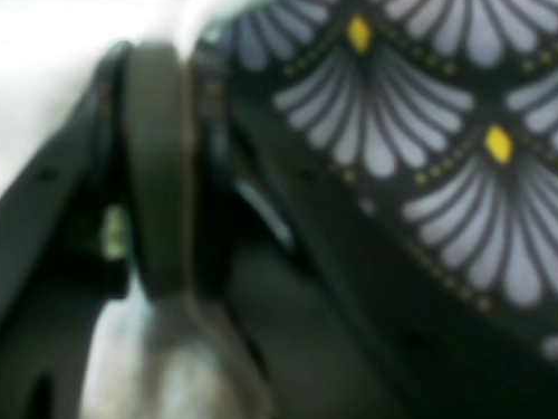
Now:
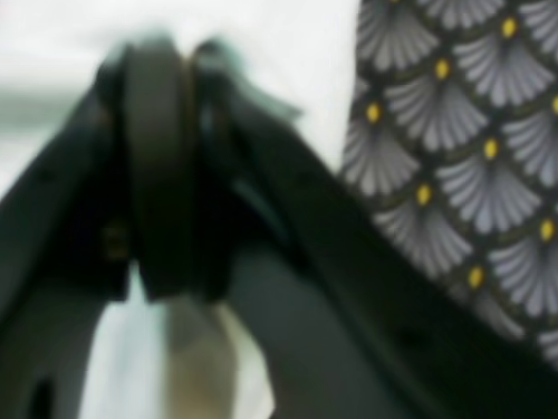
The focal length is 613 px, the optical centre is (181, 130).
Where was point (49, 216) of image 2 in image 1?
on the gripper
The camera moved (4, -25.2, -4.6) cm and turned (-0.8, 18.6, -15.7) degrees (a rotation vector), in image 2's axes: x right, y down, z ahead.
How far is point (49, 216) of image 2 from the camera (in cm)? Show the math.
Match in image 1: it moves with the camera, so can't triangulate
Depth by eye ≈ 7.6 cm
